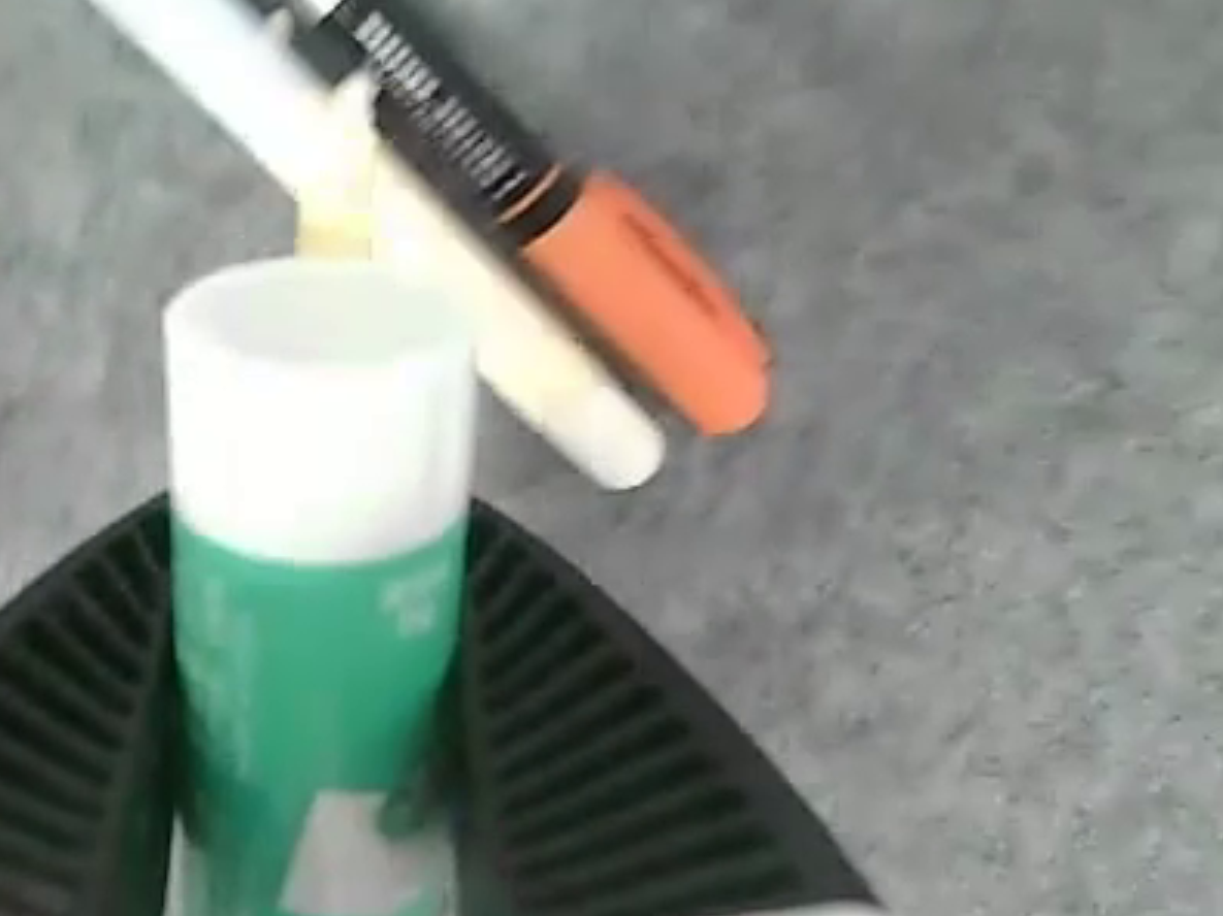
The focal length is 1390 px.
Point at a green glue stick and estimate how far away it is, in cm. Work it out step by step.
Location: (320, 379)
Edge pixels: (178, 645), (453, 645)
Span in pixels = 453 - 178 = 275 px
Physical span: about 2.0 cm
Depth = focal length * physical span / span in pixels = 1390 * 2.0 / 275 = 10.1 cm
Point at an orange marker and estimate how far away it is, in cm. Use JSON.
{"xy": [574, 227], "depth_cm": 18.2}
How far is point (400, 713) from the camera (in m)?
0.102
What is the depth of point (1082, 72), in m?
0.191
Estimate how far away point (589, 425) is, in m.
0.191
